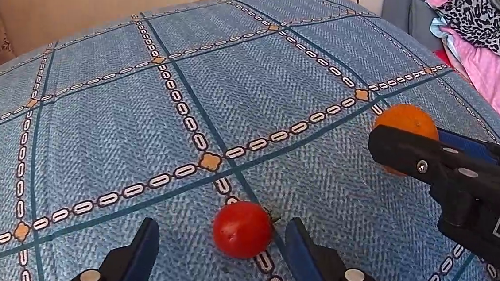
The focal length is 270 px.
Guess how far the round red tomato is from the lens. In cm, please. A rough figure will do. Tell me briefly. Depth: 11 cm.
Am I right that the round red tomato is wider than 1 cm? Yes.
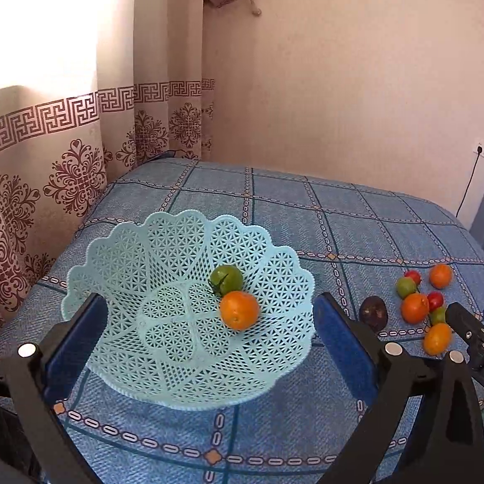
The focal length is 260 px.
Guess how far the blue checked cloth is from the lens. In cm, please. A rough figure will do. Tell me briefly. Depth: 36 cm.
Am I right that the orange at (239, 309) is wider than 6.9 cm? No.
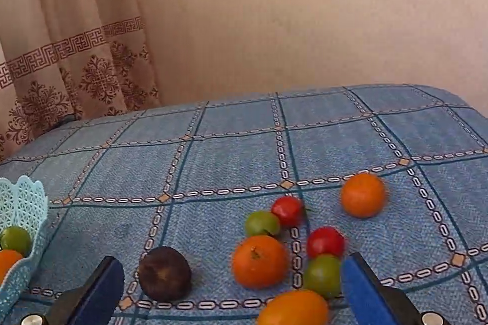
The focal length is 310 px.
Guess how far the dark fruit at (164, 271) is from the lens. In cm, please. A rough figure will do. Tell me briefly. Depth: 20 cm.
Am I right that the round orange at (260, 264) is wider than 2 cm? Yes.
